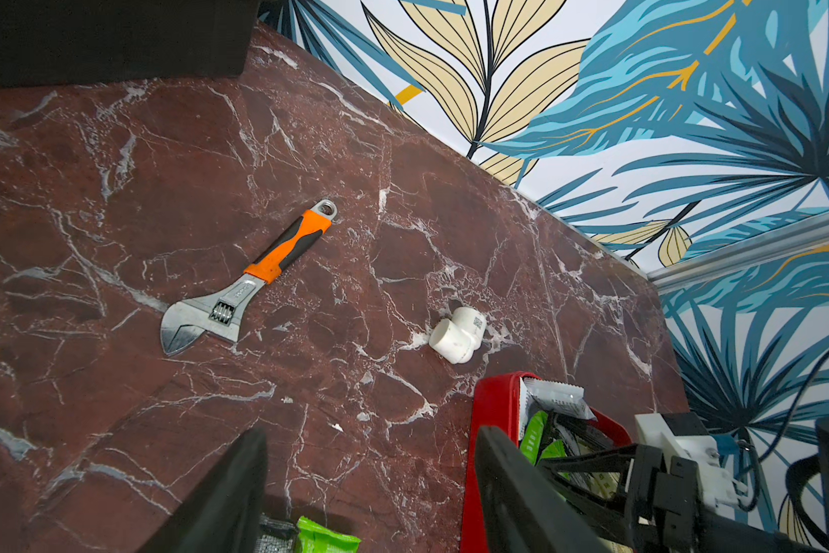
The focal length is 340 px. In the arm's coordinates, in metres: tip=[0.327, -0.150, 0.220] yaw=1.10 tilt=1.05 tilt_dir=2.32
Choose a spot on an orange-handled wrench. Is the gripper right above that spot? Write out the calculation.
Orange-handled wrench: at (255, 285)
Going straight down, the gripper lands at: (227, 442)
Offset right in the image ~ 0.000 m
Offset up in the image ~ 0.113 m
Image right, in the arm's axes = (cos(yaw), sin(yaw)) = (cos(1.10), sin(1.10)) = (0.454, 0.891)
Image up, in the arm's axes = (-sin(yaw), cos(yaw)) = (-0.891, 0.454)
Move = offset right * image right + offset up * image up = 0.000 * (0.454, 0.891) + 0.113 * (-0.891, 0.454) = (-0.101, 0.051) m
Goal = tip + move = (0.327, -0.150) + (-0.101, 0.051) = (0.226, -0.099) m
Distance to move = sqrt((-0.101)**2 + 0.051**2) = 0.113 m
Lined up (within 0.02 m)? 0.113 >= 0.02, so no
